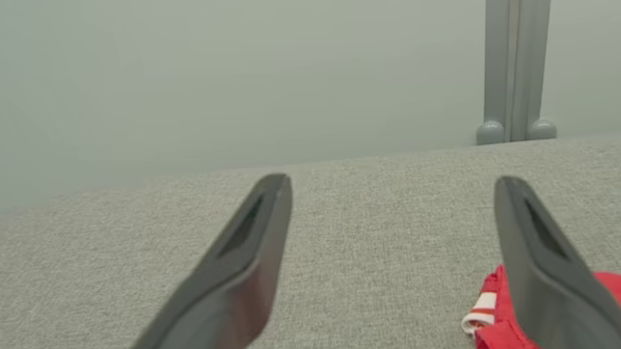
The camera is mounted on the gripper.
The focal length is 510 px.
### How far does the spot at pixel (592, 345) lie from the point of view of this shot?
0.068 m

### depth of the spot at pixel (317, 305)
0.257 m

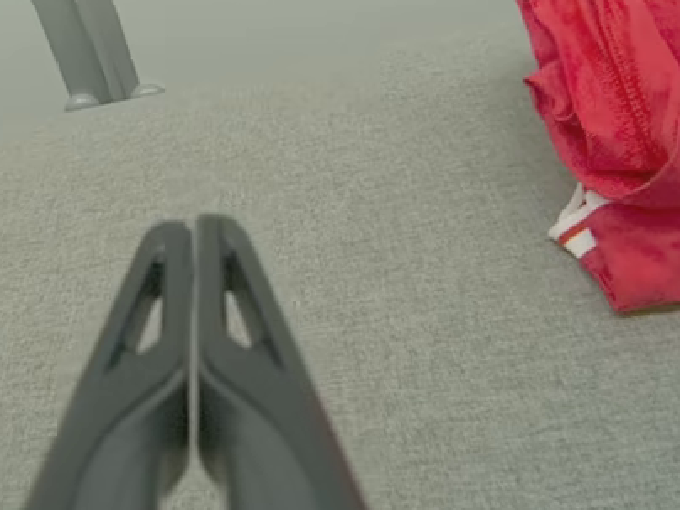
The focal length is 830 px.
### How far does the spot at pixel (145, 133) lie from the point of view of this shot?
0.437 m

### depth of the spot at pixel (667, 79)
0.288 m

